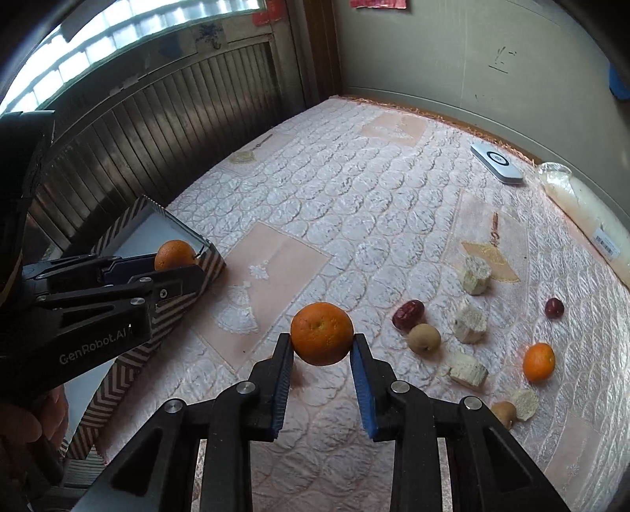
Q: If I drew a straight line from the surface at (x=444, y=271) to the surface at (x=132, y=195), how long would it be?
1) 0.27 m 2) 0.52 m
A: 2
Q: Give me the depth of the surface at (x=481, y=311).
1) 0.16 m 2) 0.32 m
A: 1
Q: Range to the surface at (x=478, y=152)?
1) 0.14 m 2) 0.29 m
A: 2
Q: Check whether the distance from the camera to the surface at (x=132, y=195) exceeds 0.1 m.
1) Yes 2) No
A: 1
